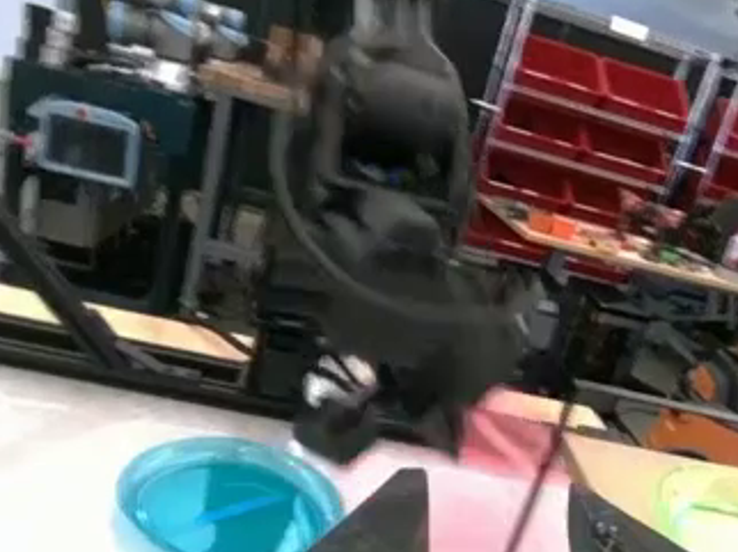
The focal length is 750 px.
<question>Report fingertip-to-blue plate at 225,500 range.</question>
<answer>44.4 centimetres</answer>
